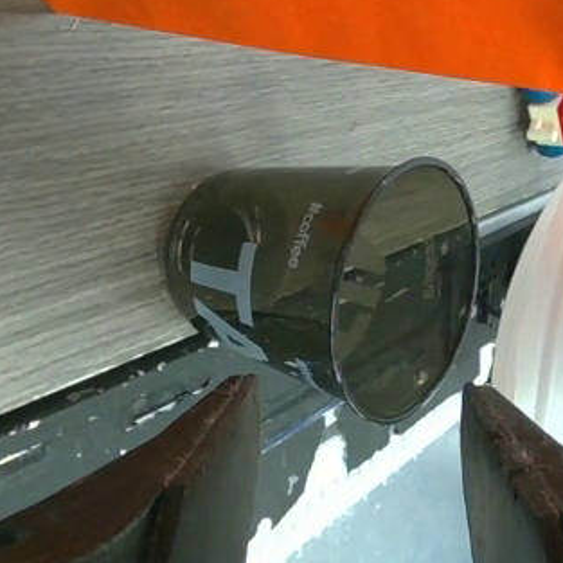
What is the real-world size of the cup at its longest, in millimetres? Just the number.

107

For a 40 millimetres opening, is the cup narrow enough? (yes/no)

No.

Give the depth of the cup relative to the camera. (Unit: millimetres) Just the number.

226

